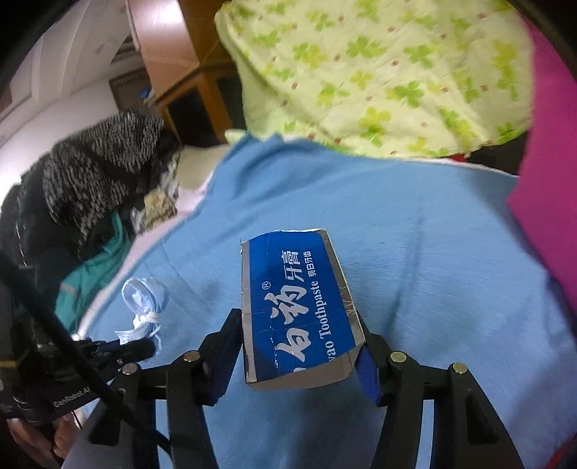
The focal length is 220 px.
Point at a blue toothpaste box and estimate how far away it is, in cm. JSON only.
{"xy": [301, 326], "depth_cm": 10.0}
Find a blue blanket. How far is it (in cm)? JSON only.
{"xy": [443, 276], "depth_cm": 19.9}
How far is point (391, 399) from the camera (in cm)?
6.1
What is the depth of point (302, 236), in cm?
13.9
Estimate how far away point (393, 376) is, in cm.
7.0
